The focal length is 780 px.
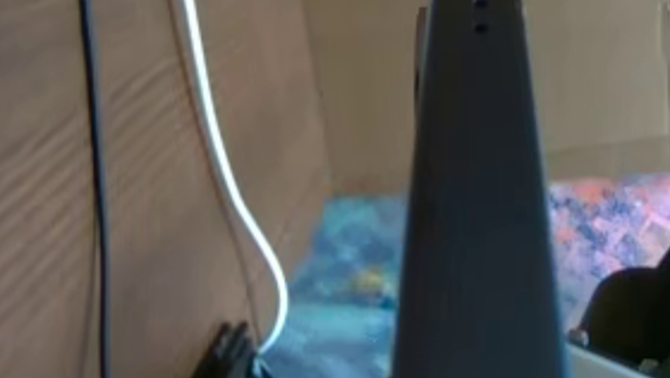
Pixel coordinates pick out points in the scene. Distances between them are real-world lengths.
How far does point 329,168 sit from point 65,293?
576mm

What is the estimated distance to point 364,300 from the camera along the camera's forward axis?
41.96 inches

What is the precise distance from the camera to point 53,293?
410 mm

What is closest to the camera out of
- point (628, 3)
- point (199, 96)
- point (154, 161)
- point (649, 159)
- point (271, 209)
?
point (154, 161)

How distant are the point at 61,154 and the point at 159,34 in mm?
147

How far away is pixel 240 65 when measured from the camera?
27.44 inches

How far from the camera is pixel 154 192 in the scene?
52.0cm

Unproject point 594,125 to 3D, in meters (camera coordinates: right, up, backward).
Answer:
(0.316, 0.077, -0.912)

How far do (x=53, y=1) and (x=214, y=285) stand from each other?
250mm

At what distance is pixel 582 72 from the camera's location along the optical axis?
2.919ft

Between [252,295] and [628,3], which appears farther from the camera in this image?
[628,3]

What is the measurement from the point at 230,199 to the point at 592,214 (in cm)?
51.1

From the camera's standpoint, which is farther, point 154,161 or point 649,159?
point 649,159

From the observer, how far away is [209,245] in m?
0.598

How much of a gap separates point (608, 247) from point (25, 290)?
75.9 centimetres

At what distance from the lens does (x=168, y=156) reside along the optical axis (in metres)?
0.546

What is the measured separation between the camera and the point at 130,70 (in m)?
0.502

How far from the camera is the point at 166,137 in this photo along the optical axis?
0.544 meters

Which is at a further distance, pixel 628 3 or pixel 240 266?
pixel 628 3

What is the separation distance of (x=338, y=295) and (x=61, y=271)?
672mm

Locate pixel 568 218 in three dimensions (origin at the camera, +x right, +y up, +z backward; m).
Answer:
(0.297, -0.039, -0.962)

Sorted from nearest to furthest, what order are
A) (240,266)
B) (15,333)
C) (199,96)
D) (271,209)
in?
(15,333) → (199,96) → (240,266) → (271,209)

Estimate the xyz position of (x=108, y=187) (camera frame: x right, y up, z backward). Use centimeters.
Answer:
(-12.4, 0.2, -46.9)
